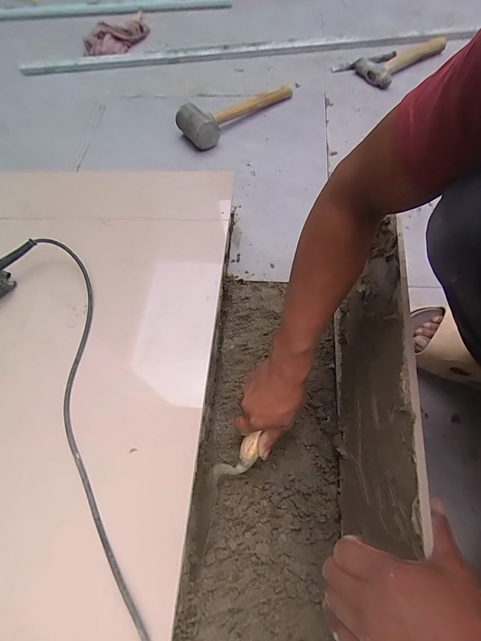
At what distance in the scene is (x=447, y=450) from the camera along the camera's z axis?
510mm

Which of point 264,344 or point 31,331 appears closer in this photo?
point 31,331

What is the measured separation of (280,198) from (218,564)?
2.311 feet

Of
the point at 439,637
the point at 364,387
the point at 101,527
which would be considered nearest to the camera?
the point at 439,637

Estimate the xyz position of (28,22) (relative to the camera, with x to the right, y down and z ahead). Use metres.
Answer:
(-0.509, -0.716, 0.830)

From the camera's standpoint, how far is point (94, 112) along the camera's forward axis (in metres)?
0.881

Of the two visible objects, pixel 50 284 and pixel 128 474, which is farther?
pixel 50 284

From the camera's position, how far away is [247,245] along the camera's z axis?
693mm

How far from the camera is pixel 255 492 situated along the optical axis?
493mm

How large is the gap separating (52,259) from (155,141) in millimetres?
556

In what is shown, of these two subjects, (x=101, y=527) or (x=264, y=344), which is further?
(x=264, y=344)

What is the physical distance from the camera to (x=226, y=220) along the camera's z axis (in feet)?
1.955

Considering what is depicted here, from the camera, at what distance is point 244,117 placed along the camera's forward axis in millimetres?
864

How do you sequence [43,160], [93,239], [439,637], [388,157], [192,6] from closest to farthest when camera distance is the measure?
[439,637]
[388,157]
[93,239]
[192,6]
[43,160]

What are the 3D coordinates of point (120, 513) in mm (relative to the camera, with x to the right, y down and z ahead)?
(-139, 224, 399)

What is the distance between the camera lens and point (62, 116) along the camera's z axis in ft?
2.872

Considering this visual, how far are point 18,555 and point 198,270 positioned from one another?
41.9cm

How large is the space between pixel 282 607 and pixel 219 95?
3.461 feet

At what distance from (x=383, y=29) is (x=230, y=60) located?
632 millimetres

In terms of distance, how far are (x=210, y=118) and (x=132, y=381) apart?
64.1cm

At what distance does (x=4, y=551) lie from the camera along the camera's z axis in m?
0.385

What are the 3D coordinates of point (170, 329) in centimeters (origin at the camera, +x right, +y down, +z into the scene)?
(-10.2, 1.3, 50.7)

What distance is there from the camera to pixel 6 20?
77.6 centimetres
